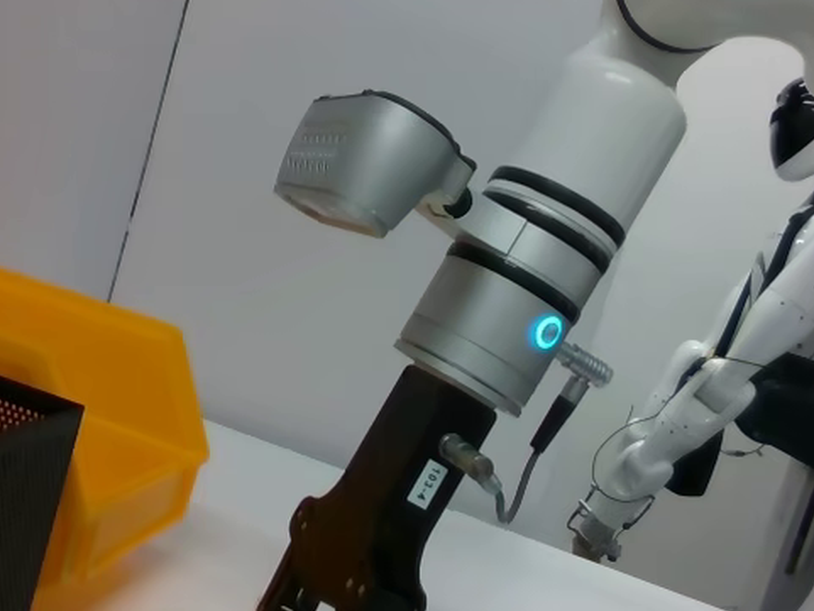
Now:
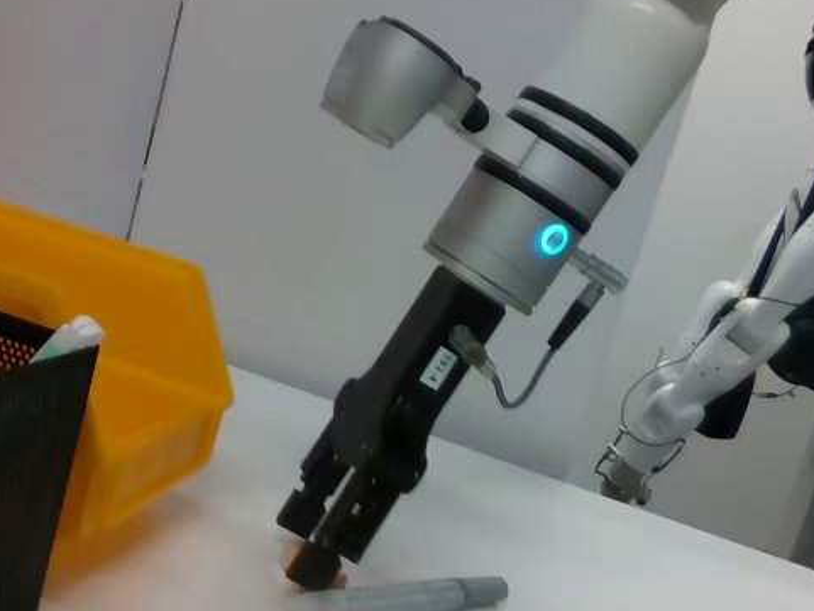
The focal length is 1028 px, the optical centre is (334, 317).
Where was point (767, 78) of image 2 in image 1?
[734, 145]
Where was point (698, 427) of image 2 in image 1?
[667, 484]
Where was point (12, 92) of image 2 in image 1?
[4, 157]
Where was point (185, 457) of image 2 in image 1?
[161, 511]
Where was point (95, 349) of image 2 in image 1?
[81, 411]
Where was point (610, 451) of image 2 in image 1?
[581, 506]
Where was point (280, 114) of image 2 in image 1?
[259, 179]
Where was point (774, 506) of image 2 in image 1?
[743, 564]
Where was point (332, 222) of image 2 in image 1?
[308, 283]
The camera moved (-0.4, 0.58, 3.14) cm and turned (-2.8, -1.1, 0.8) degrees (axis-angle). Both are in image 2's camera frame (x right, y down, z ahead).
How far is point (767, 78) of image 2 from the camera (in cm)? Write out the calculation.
In image 1: (734, 145)
Lens distortion: small
With the camera's turn undone = (734, 145) rotated by (2.8, 1.1, -0.8) degrees = (758, 86)
Disparity in x = 758 - 767 = -9 px, too small to triangulate
Depth by eye ≈ 224.9 cm
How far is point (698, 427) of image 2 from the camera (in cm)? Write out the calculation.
In image 1: (667, 484)
Lens distortion: small
With the camera's turn undone = (667, 484) rotated by (2.8, 1.1, -0.8) degrees = (689, 429)
Disparity in x = 689 - 698 = -9 px, too small to triangulate
Depth by eye ≈ 190.9 cm
